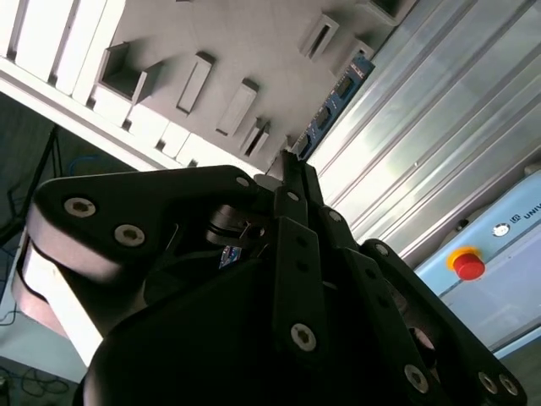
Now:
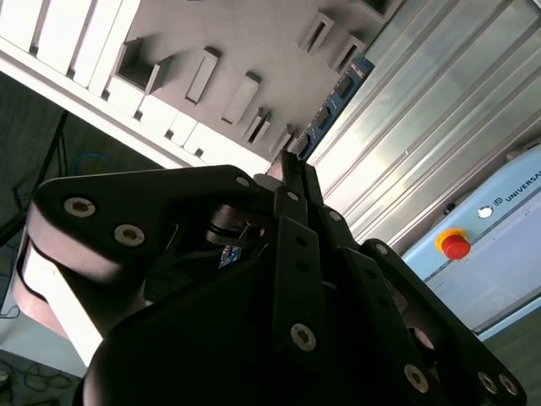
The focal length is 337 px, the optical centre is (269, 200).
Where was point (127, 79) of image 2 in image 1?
[111, 88]
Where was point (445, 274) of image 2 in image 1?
[456, 293]
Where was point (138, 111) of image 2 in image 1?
[126, 120]
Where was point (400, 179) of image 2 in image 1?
[410, 191]
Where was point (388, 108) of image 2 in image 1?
[397, 118]
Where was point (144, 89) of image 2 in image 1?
[130, 98]
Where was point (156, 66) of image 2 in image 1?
[143, 73]
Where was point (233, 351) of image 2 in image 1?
on the gripper
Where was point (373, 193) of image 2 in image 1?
[379, 207]
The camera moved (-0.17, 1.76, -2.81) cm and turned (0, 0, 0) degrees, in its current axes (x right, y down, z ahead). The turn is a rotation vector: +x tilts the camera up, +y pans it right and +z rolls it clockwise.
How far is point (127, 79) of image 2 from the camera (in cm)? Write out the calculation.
Match in image 1: (111, 88)
Lens distortion: small
Corrected for the turn = (111, 88) rotated by (0, 0, 0) degrees = (111, 88)
Disparity in x = 111 − 127 = -16 px
Pixels from centre = 111 − 269 = -158 px
Depth = (focal length × move right − pixels from centre × move ahead) / disparity = (337 × (-0.17) − (-158) × (-2.81)) / (-16) = (-57.29 − 443.98) / (-16) = -501.27 / (-16) = 31.3 cm
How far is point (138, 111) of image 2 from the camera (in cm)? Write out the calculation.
Match in image 1: (126, 120)
Lens distortion: small
Corrected for the turn = (126, 120) rotated by (0, 0, 0) degrees = (126, 120)
Disparity in x = 126 − 138 = -12 px
Pixels from centre = 126 − 269 = -143 px
Depth = (focal length × move right − pixels from centre × move ahead) / disparity = (337 × (-0.17) − (-143) × (-2.81)) / (-12) = (-57.29 − 401.83) / (-12) = -459.12 / (-12) = 38.3 cm
